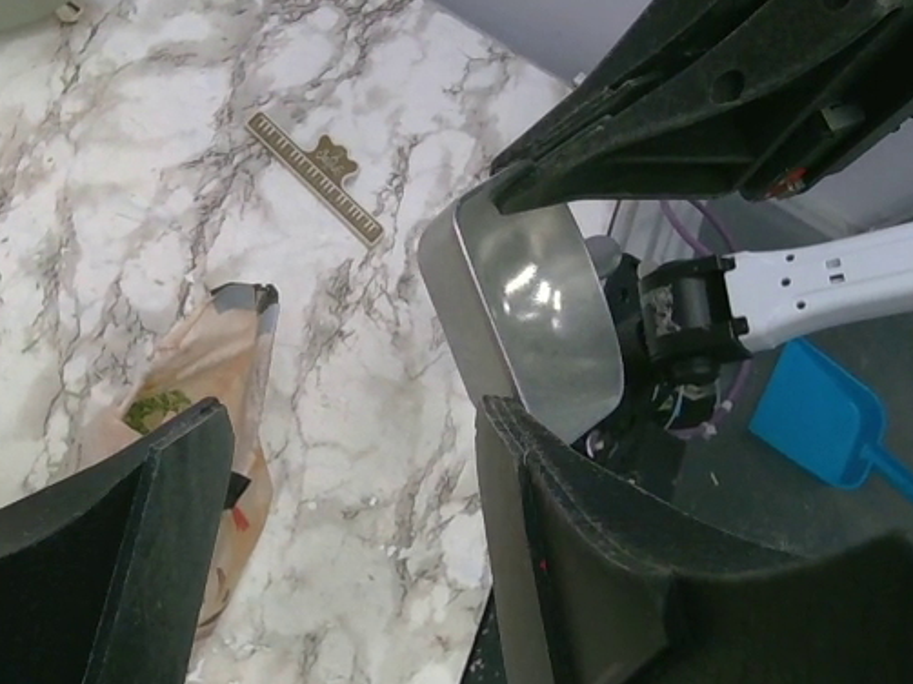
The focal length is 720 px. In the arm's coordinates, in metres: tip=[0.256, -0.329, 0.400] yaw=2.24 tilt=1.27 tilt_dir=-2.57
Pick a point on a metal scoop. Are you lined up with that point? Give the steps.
Metal scoop: at (535, 286)
Where the gripper would land, going straight down: (206, 547)
Offset right in the image ≈ 0.077 m
Offset up in the image ≈ 0.062 m
Image right, in the arm's axes = (cos(yaw), sin(yaw)) = (cos(2.24), sin(2.24)) = (-0.620, 0.784)
Image up, in the arm's axes = (-sin(yaw), cos(yaw)) = (-0.784, -0.620)
Move = offset right × image right + offset up × image up = 0.077 × (-0.620, 0.784) + 0.062 × (-0.784, -0.620) = (-0.096, 0.022) m
Target = tip + move = (0.256, -0.329) + (-0.096, 0.022) = (0.160, -0.307) m
Length of the move = √((-0.096)² + 0.022²) = 0.098 m
Lined up (within 0.02 m)? 0.098 ≥ 0.02, so no
